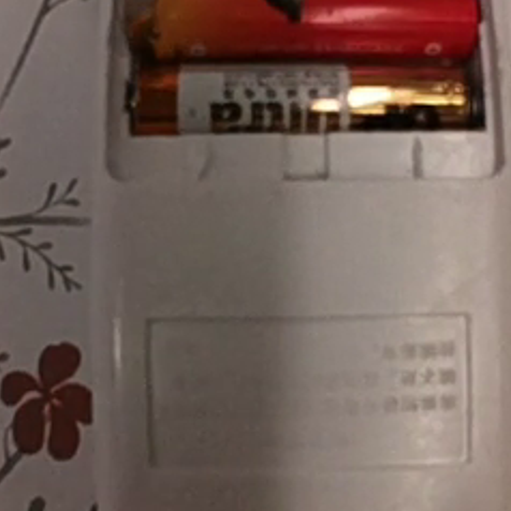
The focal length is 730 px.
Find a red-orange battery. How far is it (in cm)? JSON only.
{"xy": [353, 20], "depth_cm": 9.2}
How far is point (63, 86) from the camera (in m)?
0.11
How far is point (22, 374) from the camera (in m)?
0.11
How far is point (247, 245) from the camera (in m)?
0.09
